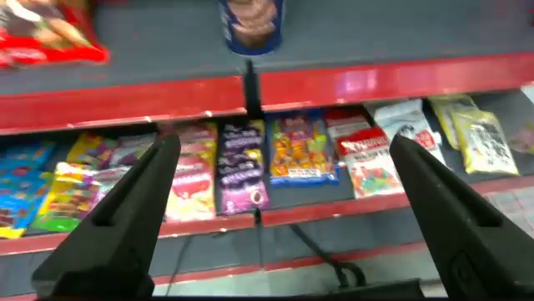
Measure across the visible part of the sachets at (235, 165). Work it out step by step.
True span ~ 11.5 cm
Edge pixels: (216, 167), (264, 164)
Apparent span = sqrt((264 - 216)**2 + (167 - 164)**2) = 48 px
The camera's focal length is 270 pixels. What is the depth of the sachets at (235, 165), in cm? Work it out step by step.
Distance = focal length * true span / apparent span = 270 * 11.5 / 48 = 64.7 cm
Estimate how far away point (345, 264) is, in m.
1.017
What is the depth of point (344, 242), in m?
0.976
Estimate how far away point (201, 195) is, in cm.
61.8
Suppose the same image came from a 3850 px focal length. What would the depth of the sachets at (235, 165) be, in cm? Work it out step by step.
Distance = focal length * true span / apparent span = 3850 * 11.5 / 48 = 922.4 cm
